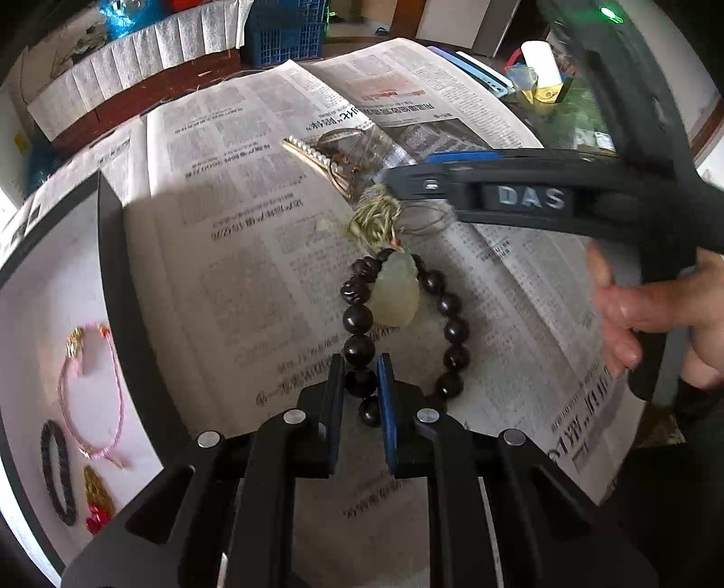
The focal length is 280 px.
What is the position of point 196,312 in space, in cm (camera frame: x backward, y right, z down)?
(-12.8, -8.5, 0.8)

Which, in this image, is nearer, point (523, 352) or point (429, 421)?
point (429, 421)

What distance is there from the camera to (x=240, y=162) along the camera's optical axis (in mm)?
173

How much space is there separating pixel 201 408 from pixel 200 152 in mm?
187

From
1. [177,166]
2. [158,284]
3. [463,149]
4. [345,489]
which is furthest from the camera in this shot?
[463,149]

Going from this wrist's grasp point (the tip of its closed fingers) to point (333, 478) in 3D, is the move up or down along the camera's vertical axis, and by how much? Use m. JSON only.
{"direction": "down", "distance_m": 0.049}

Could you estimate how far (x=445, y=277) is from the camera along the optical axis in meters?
0.156

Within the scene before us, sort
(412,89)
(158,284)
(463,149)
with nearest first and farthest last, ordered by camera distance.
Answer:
(158,284)
(463,149)
(412,89)

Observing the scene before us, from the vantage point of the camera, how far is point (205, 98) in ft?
0.695

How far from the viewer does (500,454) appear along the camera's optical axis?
60mm

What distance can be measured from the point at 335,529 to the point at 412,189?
17.2 centimetres

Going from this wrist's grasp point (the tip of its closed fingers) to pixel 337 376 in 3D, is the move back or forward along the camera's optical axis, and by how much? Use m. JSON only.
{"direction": "back", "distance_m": 0.029}

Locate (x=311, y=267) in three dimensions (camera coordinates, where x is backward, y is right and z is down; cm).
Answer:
(-14.7, -2.5, -1.6)

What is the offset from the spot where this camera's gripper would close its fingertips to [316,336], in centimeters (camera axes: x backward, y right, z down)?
(-0.3, -2.0, -1.6)

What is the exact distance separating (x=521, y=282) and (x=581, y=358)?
74mm

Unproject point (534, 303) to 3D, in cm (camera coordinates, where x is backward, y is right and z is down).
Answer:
(-15.9, 11.7, 0.4)

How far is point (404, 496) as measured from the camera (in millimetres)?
109

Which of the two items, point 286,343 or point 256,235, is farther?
point 256,235

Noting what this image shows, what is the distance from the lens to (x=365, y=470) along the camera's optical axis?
0.112 m

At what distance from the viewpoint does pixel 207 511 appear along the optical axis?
0.042 meters

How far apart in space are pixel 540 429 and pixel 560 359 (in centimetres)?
4.9

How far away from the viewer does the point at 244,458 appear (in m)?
0.063

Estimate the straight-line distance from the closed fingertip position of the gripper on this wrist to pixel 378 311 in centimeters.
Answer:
3.1

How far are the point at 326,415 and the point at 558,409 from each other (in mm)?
150

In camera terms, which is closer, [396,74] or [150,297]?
[150,297]

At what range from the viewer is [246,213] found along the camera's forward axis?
6.13 inches

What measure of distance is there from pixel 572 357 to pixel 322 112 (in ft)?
0.934
